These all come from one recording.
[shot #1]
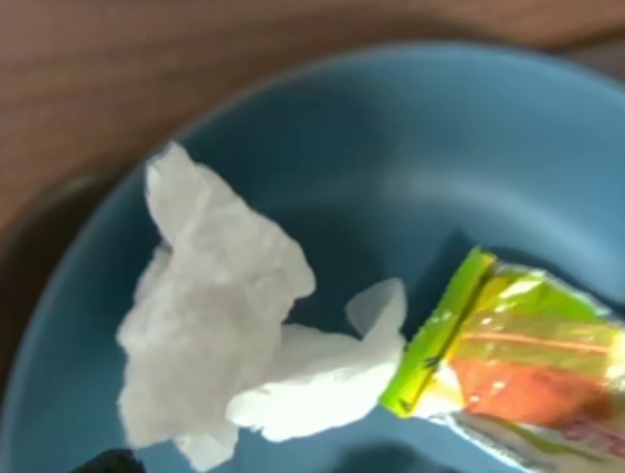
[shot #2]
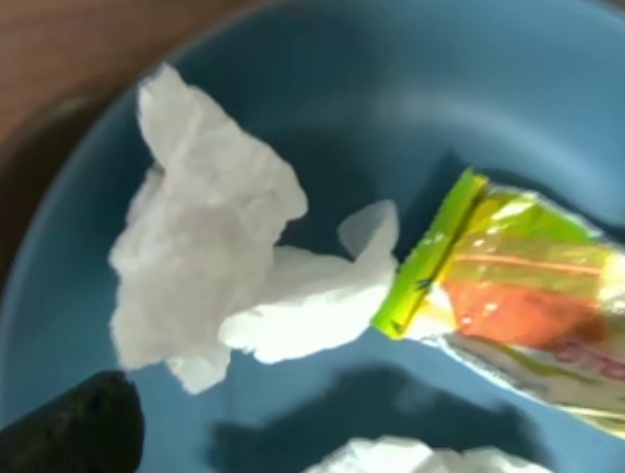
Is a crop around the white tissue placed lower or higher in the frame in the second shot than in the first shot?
Higher
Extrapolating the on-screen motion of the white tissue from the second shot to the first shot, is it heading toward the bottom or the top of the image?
The bottom
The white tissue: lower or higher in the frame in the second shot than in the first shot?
Higher
